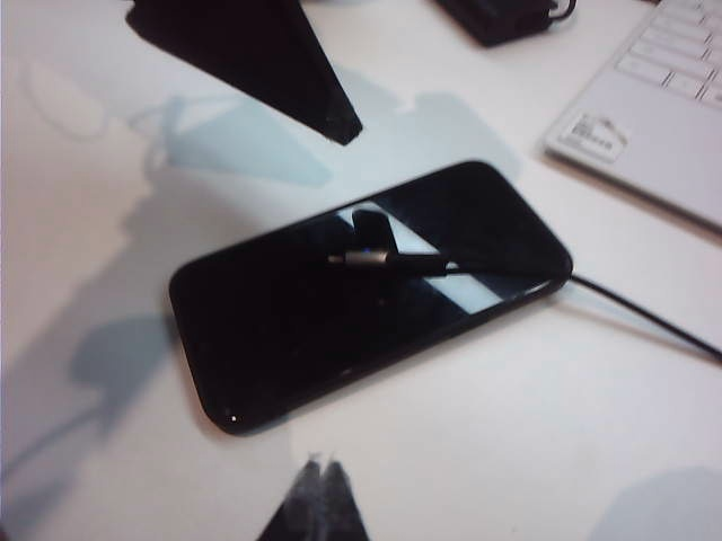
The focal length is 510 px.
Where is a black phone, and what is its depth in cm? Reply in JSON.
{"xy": [279, 327], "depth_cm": 20.5}
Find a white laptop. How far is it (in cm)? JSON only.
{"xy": [643, 124], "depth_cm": 27.6}
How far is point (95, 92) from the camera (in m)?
0.31
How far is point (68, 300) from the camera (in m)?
0.23
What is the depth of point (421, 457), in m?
0.19
